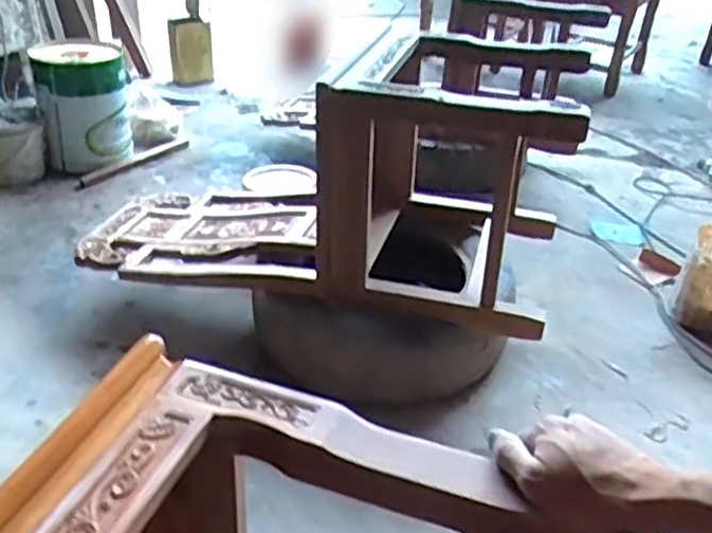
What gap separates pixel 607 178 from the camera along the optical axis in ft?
7.223

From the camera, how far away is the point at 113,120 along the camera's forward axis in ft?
7.058

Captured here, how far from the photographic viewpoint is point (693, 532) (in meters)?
0.449

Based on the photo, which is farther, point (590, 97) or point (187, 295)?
point (590, 97)

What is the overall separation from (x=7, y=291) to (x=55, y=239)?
0.209 metres

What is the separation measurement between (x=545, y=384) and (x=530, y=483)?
960 mm

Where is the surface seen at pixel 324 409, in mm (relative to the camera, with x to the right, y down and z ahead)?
(-25, 113, 582)

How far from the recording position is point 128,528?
47.9 centimetres

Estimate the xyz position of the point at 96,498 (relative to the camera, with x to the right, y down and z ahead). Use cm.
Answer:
(-17.5, 15.7, 49.9)

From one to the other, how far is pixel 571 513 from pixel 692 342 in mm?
1175

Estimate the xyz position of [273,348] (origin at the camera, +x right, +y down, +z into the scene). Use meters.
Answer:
(-0.163, 0.162, 1.459)

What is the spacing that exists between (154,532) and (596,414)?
0.963 m

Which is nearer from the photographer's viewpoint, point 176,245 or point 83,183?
point 176,245

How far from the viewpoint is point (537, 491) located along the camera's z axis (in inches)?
19.95

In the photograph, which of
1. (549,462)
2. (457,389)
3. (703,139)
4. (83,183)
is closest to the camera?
(549,462)

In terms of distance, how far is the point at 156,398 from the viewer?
1.918ft

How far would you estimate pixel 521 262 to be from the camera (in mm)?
1667

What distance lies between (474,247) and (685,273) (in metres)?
0.459

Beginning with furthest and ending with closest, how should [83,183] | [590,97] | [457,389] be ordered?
[590,97] → [83,183] → [457,389]

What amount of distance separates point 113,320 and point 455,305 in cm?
78.1

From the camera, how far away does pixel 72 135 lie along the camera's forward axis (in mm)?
2032

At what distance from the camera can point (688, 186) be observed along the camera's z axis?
7.070 ft

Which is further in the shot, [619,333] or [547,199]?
[547,199]
